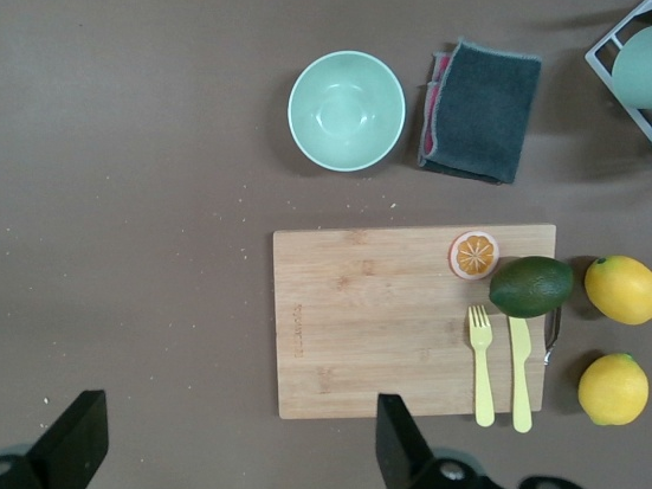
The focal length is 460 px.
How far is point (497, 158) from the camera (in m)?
0.502
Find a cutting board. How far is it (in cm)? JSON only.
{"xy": [372, 301], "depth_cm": 54.3}
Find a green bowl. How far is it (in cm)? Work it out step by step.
Pixel: (346, 100)
Endpoints: (320, 58), (373, 164)
Size in the image = sqrt((373 - 320)**2 + (164 - 58)**2) = 119 px
Physical size ~ 12.0 cm
Depth = focal length * physical size / size in the image = 460 * 12.0 / 119 = 46.4 cm
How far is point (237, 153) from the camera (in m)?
0.529
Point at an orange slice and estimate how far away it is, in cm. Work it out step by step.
Pixel: (475, 252)
Endpoints: (450, 255), (498, 255)
Size in the image = 498 - 450 = 48 px
Physical size ~ 5.6 cm
Depth = focal length * physical size / size in the image = 460 * 5.6 / 48 = 53.7 cm
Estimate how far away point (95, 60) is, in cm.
51.3
